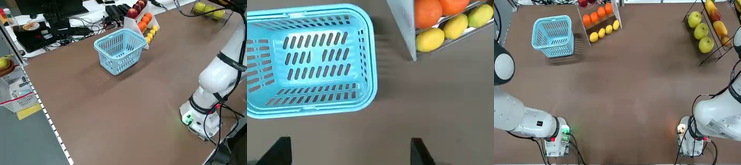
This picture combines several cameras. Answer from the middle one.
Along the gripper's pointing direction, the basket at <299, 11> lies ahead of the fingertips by 284 millimetres.
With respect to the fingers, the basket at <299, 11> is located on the left.
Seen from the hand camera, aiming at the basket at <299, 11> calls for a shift up.
